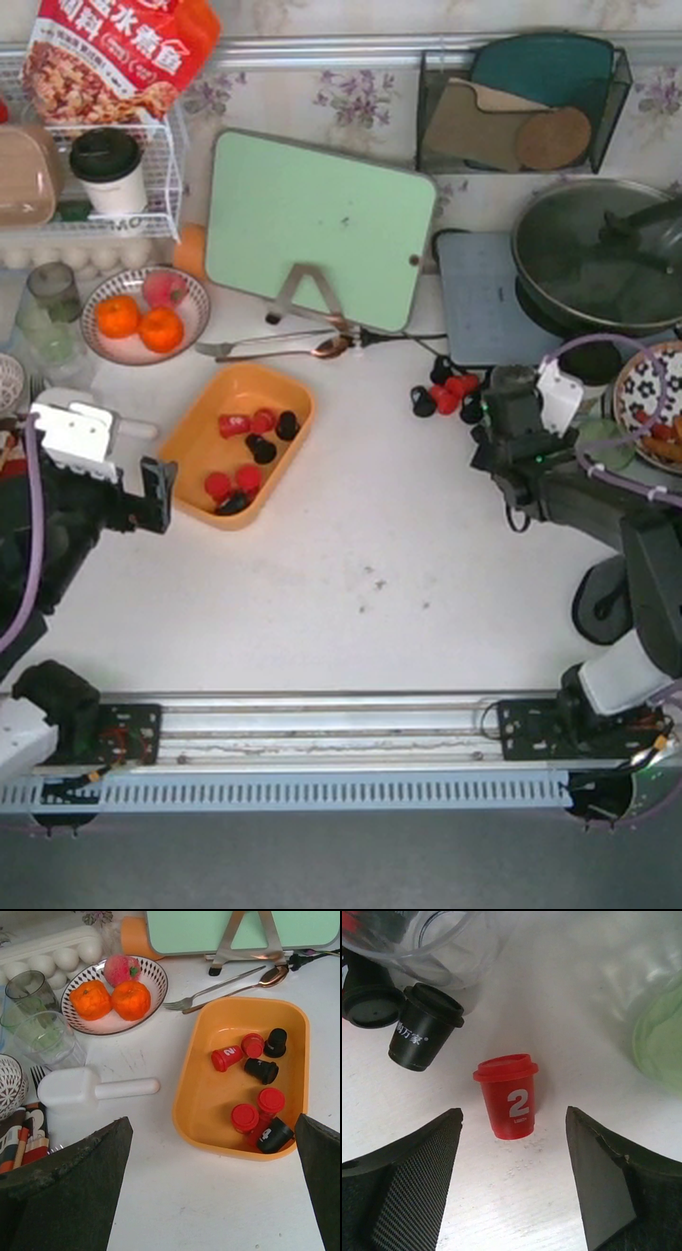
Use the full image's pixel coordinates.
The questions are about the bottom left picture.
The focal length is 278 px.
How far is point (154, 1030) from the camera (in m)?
0.50
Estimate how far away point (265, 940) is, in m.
0.50
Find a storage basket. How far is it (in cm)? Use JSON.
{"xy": [201, 1095], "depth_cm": 42.4}
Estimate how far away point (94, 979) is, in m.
0.55
